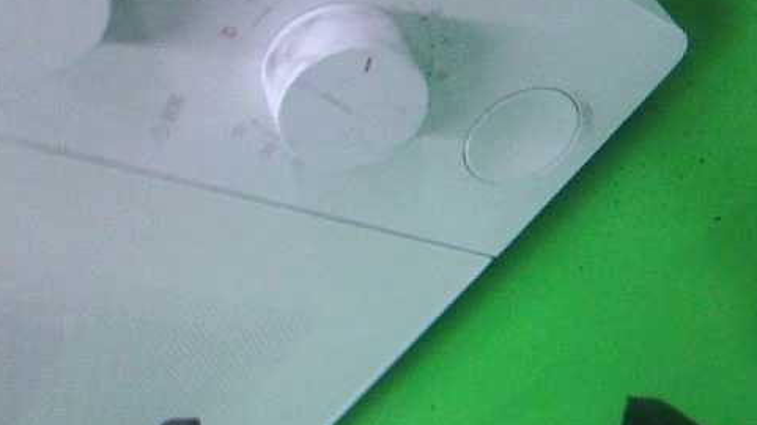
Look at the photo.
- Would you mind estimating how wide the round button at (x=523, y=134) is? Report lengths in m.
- 0.035m or so.
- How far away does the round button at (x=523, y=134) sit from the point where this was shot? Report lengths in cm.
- Around 22.4cm.
